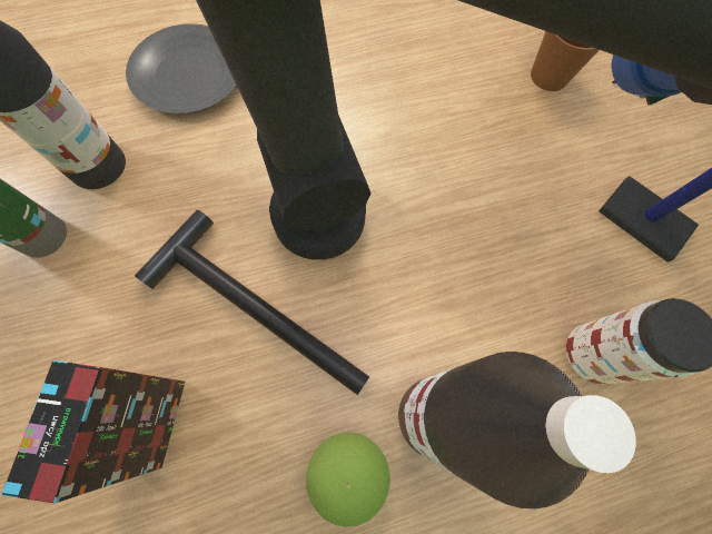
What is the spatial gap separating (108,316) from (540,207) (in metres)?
0.577

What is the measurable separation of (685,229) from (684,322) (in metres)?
0.245

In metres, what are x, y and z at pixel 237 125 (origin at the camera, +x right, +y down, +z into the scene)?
(-0.173, -0.207, 0.586)

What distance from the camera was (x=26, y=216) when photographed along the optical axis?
455 mm

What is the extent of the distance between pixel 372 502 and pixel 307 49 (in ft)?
1.226

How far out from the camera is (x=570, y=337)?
0.485 m

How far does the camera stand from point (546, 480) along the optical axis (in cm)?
19.9

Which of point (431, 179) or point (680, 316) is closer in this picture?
point (680, 316)

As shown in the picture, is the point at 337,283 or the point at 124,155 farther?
the point at 124,155

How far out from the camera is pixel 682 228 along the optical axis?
534 mm

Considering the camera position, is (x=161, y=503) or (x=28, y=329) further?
(x=28, y=329)

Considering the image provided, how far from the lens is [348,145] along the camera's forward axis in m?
0.404

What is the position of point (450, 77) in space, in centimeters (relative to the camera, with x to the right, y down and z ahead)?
(14.7, -29.6, 62.7)

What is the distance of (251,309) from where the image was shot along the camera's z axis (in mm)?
472

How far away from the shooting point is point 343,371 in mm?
450

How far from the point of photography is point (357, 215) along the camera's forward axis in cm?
50.4

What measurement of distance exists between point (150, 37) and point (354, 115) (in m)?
0.336
